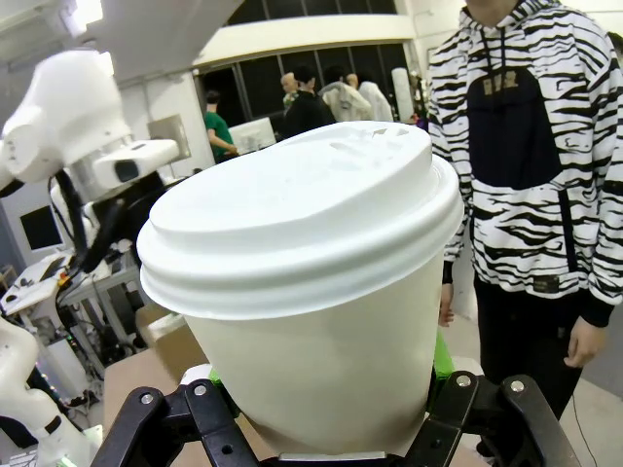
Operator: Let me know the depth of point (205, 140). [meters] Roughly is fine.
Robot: Approx. 6.0 m
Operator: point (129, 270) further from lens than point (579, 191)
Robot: Yep
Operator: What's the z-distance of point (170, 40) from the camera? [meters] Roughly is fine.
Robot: Approx. 3.6 m
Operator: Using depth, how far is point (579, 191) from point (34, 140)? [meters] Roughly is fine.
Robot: Approx. 0.8 m
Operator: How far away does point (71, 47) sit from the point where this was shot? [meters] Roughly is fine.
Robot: Approx. 2.4 m
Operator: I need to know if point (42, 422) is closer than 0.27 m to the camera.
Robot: Nope
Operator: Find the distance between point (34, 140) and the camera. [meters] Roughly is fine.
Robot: Approx. 0.3 m
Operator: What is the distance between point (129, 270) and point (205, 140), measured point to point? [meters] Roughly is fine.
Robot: Approx. 4.5 m
